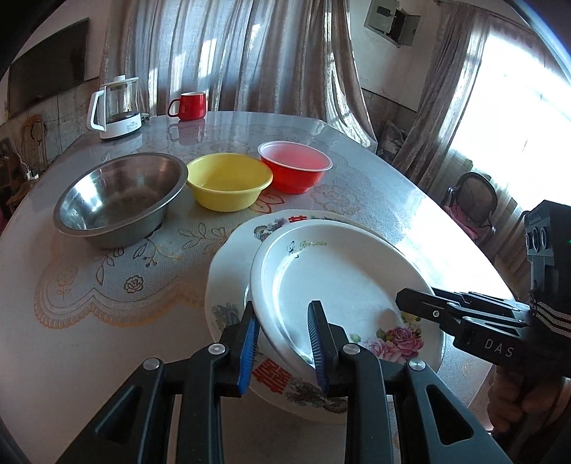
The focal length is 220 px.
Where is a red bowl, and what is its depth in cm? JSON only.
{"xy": [294, 170], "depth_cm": 27.3}
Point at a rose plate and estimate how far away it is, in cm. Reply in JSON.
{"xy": [343, 278], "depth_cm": 16.9}
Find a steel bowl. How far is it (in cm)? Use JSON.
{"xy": [121, 198], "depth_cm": 22.6}
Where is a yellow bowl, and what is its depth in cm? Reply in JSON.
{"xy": [228, 180], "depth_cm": 30.2}
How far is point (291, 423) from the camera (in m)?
0.121
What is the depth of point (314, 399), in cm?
10.4
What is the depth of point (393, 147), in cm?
216.5
